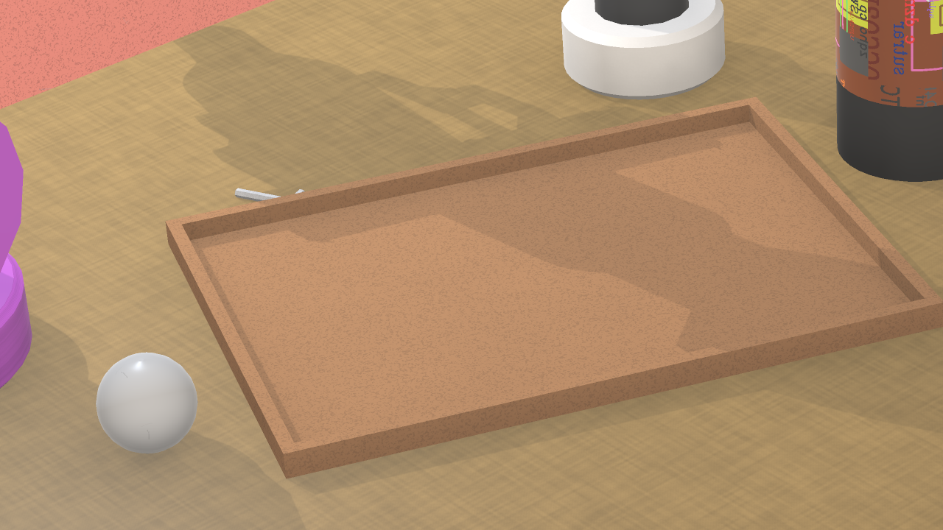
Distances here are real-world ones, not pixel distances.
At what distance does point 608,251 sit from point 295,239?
149mm

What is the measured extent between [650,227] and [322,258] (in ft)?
0.505

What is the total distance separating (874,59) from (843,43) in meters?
0.022

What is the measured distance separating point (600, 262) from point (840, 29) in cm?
16.5

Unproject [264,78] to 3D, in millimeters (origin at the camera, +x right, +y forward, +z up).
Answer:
(-107, 1676, 97)

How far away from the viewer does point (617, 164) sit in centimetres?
156.2

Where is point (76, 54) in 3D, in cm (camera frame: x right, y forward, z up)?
(-25.7, 210.0, 13.7)

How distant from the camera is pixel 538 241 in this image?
4.925ft

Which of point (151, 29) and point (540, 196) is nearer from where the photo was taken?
point (540, 196)

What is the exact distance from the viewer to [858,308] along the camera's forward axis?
1.429 m

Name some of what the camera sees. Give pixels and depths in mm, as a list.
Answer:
- ball (146, 403): 1345 mm

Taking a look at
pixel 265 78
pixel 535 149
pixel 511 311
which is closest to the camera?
pixel 511 311

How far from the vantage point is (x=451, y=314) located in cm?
144.9

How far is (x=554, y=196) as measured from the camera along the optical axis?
1538mm

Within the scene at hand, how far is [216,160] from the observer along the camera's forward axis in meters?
1.600

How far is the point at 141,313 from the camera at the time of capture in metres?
1.475

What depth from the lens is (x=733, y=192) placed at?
5.018 feet

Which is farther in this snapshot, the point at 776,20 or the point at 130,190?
the point at 776,20
